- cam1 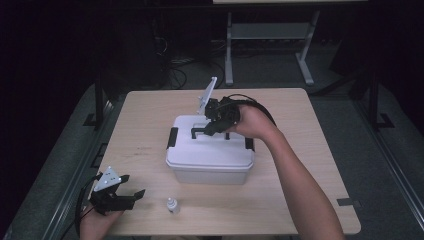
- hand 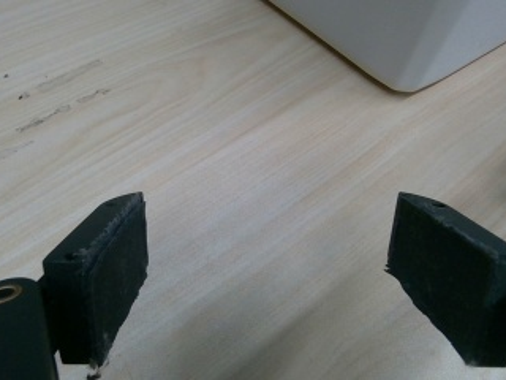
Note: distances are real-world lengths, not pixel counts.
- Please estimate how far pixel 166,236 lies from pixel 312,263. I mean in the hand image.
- 63 mm
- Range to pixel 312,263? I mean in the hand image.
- 142 mm
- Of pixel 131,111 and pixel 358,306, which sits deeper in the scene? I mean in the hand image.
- pixel 131,111
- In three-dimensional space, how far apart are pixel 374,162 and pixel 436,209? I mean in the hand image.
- 87 mm
